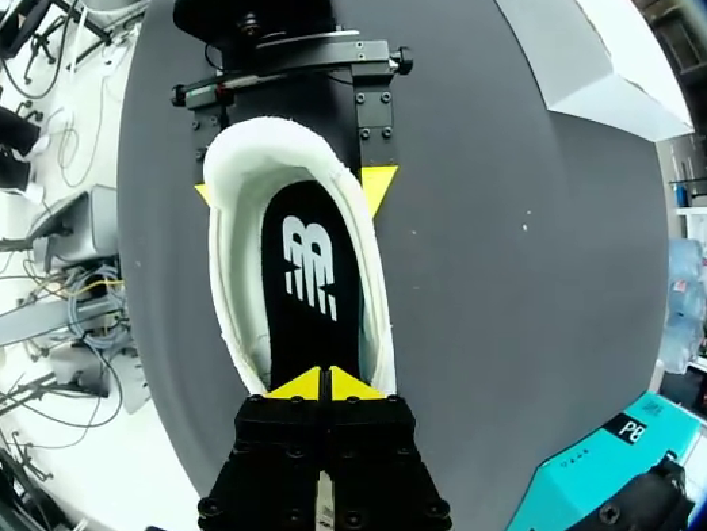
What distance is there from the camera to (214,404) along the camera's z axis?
206mm

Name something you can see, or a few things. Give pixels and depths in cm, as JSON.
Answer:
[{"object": "black insole", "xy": [313, 286], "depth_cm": 16.1}]

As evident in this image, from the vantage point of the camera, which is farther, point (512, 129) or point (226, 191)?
point (512, 129)

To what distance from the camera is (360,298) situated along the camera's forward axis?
0.161 meters

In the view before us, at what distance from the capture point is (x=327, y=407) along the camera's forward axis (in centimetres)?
8.4

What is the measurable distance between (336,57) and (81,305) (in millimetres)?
1047

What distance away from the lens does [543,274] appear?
0.214 metres

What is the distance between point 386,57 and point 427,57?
4.47 inches

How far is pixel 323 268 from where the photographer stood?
0.159 metres

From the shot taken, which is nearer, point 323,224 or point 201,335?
point 323,224

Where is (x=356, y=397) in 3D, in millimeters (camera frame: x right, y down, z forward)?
(2, 44, 90)

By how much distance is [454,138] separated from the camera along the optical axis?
201 millimetres

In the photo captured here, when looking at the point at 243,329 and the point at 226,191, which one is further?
the point at 243,329

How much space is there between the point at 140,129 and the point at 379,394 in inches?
10.92

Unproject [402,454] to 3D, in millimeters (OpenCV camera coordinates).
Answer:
(15, 53, 68)

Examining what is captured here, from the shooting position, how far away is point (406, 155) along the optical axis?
200 millimetres

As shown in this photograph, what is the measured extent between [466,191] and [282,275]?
0.490 ft

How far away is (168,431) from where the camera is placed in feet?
0.676
